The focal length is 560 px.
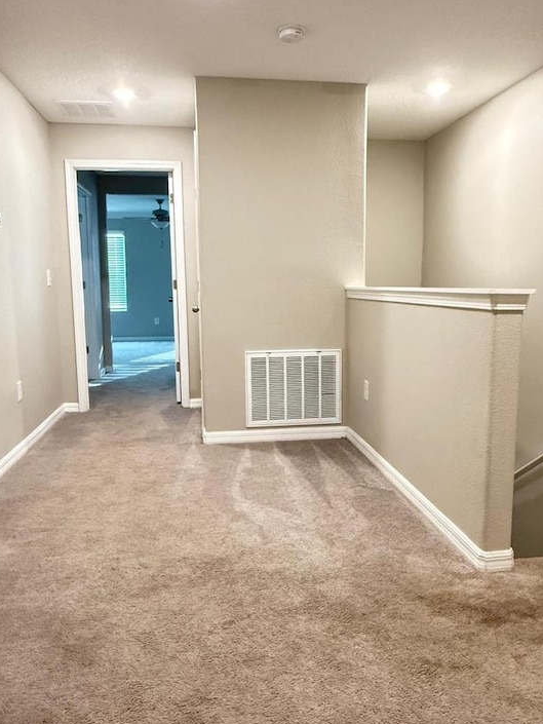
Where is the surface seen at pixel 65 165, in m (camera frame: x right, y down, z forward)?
(-1.64, -1.56, 4.50)

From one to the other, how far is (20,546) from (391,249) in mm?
3907

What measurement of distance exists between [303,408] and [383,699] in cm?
240

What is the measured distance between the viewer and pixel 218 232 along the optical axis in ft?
11.6

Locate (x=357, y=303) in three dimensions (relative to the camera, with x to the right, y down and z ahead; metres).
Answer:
(0.54, -0.37, 3.47)

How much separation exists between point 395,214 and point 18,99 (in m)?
3.10

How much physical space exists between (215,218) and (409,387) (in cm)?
168

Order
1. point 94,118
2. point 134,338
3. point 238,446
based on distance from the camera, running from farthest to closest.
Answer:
point 134,338 > point 94,118 > point 238,446

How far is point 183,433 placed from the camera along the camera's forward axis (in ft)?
13.1

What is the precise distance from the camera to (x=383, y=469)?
3031mm

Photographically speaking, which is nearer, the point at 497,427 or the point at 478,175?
the point at 497,427

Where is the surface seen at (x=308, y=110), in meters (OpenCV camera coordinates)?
(0.24, -1.59, 3.53)

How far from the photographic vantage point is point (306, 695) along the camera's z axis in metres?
1.42

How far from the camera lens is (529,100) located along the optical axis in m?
3.36

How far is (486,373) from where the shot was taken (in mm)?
1917

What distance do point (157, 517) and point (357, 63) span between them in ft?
8.83

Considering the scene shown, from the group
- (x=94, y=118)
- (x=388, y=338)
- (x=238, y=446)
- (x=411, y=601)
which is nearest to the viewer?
(x=411, y=601)

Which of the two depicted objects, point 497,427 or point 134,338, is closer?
point 497,427

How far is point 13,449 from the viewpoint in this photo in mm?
3377

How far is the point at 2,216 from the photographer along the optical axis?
332 centimetres

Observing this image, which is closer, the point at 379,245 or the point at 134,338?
the point at 379,245

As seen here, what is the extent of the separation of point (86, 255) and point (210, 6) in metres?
3.94

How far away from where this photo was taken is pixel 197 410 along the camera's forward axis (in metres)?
4.72
